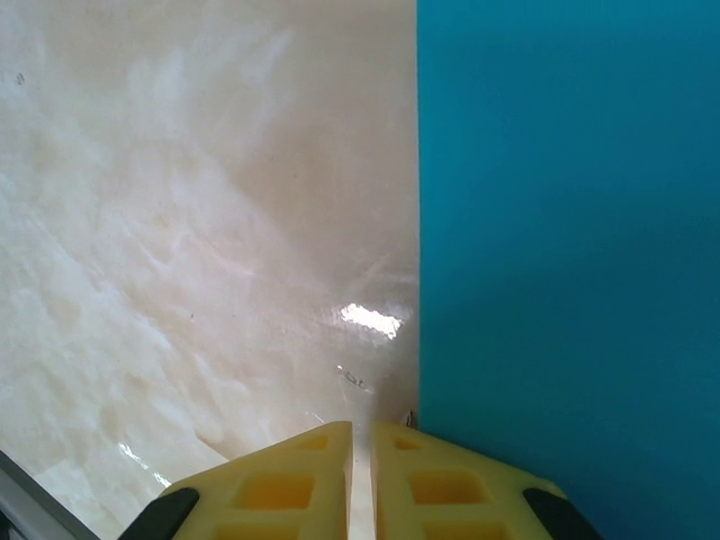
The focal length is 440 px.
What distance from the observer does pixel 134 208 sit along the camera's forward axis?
0.119m

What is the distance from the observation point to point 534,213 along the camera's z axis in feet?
0.231

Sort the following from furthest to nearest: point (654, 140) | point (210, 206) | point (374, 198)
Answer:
point (210, 206), point (374, 198), point (654, 140)

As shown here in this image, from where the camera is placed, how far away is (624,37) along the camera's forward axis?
2.34 inches

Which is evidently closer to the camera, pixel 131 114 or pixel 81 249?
pixel 131 114

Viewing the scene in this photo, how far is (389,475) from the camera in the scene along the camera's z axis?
67 mm

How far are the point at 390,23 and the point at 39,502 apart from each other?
0.256 m

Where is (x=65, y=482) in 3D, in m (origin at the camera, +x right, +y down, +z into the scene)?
(-0.125, 0.088, 0.185)

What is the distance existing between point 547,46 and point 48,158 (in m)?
0.142

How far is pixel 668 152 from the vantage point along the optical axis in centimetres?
6.1

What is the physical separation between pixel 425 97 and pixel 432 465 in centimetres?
6.0

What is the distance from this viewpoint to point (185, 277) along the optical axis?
0.115 metres

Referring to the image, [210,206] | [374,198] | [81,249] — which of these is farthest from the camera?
[81,249]

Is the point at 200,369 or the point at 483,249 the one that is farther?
the point at 200,369

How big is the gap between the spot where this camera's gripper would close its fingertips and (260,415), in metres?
0.033

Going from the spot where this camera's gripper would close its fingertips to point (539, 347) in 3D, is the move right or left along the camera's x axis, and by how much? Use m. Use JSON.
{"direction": "right", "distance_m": 0.030}

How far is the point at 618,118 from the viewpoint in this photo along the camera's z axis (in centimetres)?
6.3

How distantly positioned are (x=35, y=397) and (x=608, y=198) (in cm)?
21.6

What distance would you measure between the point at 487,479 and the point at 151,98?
109mm

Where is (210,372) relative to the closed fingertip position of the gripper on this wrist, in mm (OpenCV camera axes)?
(-41, -9, 26)

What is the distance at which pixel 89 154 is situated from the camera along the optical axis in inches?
4.88

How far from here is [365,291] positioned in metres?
0.089

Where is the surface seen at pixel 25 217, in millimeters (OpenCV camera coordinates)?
(-115, -20, 151)

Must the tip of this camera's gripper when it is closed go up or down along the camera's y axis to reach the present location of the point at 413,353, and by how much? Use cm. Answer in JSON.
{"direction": "up", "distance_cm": 2.0}

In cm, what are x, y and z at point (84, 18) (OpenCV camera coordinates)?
(-7.0, -6.5, 11.2)

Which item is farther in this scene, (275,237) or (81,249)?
(81,249)

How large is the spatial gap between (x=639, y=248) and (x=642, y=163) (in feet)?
0.041
